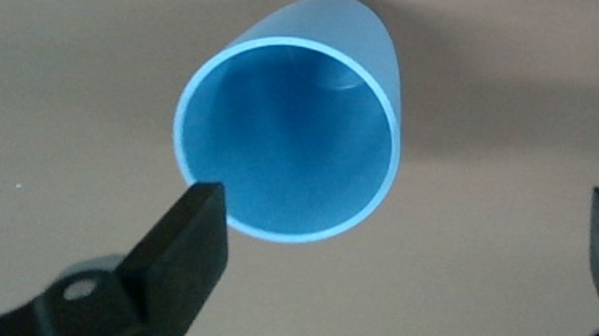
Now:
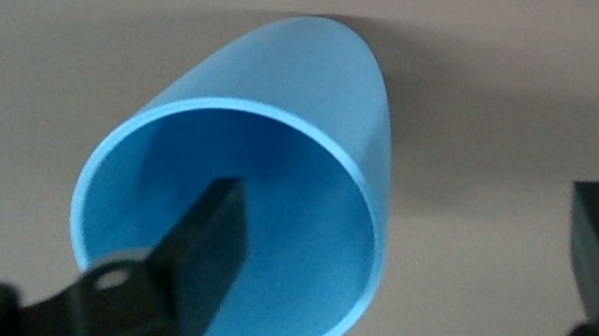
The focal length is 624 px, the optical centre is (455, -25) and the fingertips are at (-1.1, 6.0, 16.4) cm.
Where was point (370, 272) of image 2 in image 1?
[384, 177]
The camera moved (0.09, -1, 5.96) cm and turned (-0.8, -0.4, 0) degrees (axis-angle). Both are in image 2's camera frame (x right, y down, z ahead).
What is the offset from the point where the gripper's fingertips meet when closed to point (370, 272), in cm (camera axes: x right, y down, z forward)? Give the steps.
In image 1: (384, 177)
Lens distortion: small
With the camera's turn undone = (384, 177) rotated by (0.8, 0.4, 0) degrees = (389, 167)
Parallax in y = 167 - 272 = -105 px
Pixels from centre = 167 - (-25) = 192 px
Depth = (focal length × move down - pixels from centre × move ahead) / parallax = (624 × (-1) - 192 × 5.96) / (-105) = (-624 - 1144.32) / (-105) = -1768.32 / (-105) = 16.8 cm
Right of the camera = (x - centre x) × depth / focal length = (370 - 455) × 16.8 / 624 = -2.3 cm
Down from the camera = (y - centre y) × depth / focal length = (272 - (-25)) × 16.8 / 624 = 8.0 cm
From the fingertips = (right, down, depth) - fingertips = (-2.3, 8.0, 16.8) - (-1.1, 6.0, 16.4) = (-1.2, 2.0, 0.4) cm
Would the fingertips close on that exact spot? no
